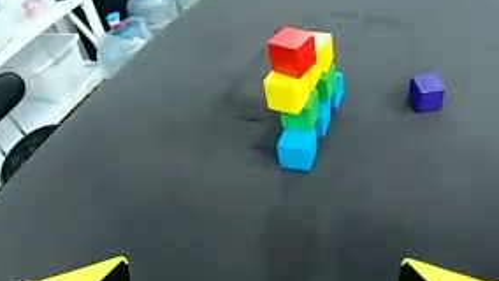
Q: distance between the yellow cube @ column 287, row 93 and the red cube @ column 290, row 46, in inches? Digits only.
1.6
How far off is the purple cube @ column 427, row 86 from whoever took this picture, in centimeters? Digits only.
37.2
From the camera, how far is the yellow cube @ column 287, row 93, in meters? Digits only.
0.315
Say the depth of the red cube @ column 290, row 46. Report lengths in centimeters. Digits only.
30.2
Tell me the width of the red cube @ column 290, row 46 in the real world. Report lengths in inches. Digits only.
1.6
